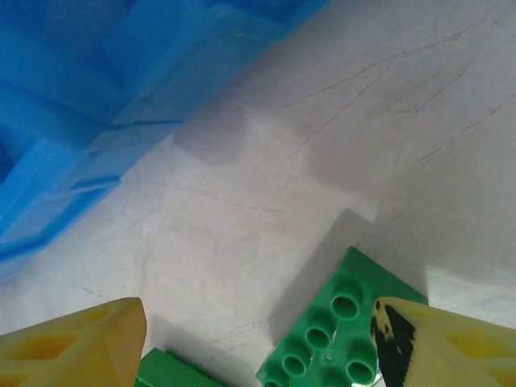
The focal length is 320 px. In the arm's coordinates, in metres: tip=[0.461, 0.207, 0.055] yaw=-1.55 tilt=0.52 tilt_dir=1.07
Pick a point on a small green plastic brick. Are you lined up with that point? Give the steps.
Small green plastic brick: pixel (326, 351)
Going straight down, the gripper lands at: (301, 264)
Error right in the picture: about 0.014 m
Error up in the picture: about -0.024 m
Picture right, in the arm's axes = (cos(yaw), sin(yaw)) = (cos(-1.55), sin(-1.55)) = (0.021, -1.000)
Picture up, in the arm's axes = (-sin(yaw), cos(yaw)) = (1.000, 0.021)
Move = error right * picture right + error up * picture up = 0.014 * (0.021, -1.000) + (-0.024) * (1.000, 0.021) = (-0.024, -0.015) m
Target = tip + move = (0.461, 0.207) + (-0.024, -0.015) = (0.437, 0.192) m
Length of the move = sqrt((-0.024)^2 + (-0.015)^2) = 0.028 m
Lined up (within 0.02 m)? 0.028 >= 0.02, so no
